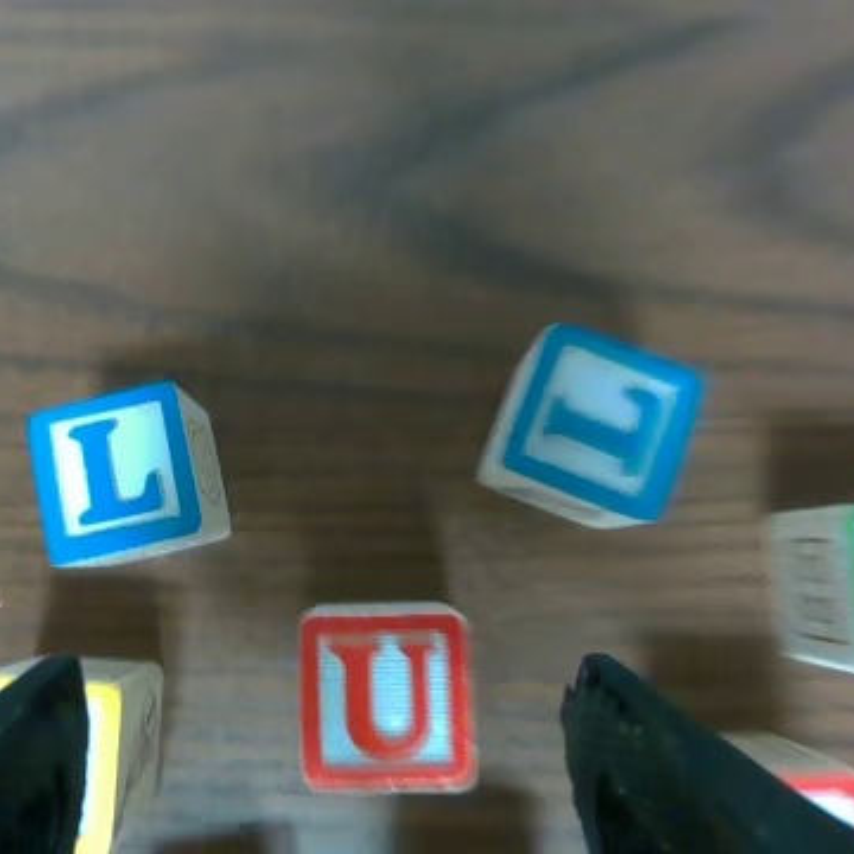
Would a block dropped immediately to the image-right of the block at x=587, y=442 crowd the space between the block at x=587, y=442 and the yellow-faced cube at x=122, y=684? no
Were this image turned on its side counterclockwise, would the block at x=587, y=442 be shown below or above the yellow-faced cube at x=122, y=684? above
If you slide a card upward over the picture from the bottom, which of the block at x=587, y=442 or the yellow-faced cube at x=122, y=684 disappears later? the block
